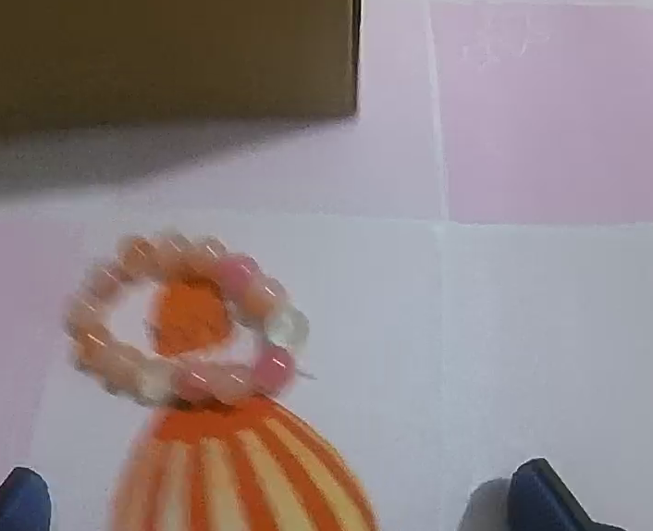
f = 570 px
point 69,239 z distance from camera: 15 cm
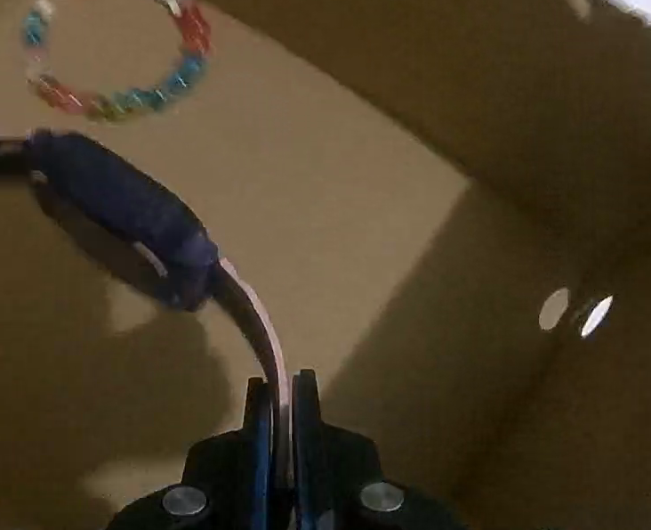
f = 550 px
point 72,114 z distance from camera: 21 cm
